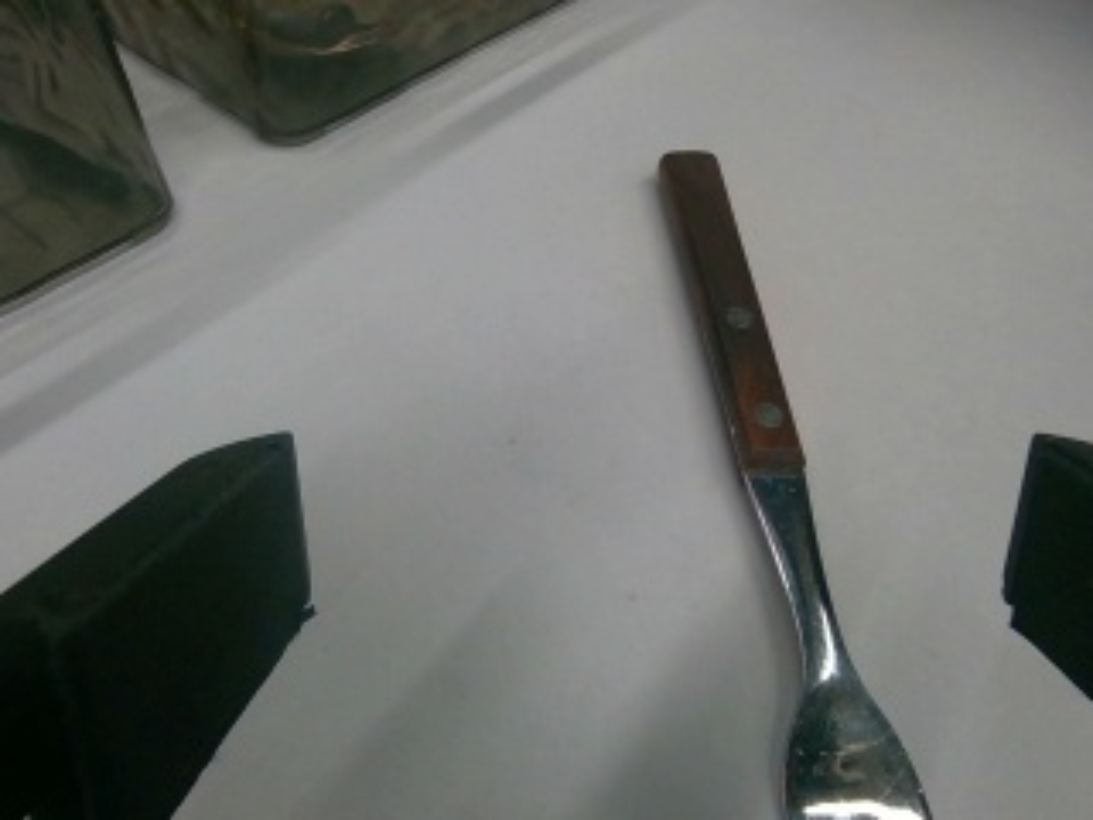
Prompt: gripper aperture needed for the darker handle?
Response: 0.013 m.

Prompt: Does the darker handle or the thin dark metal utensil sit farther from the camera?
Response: The darker handle.

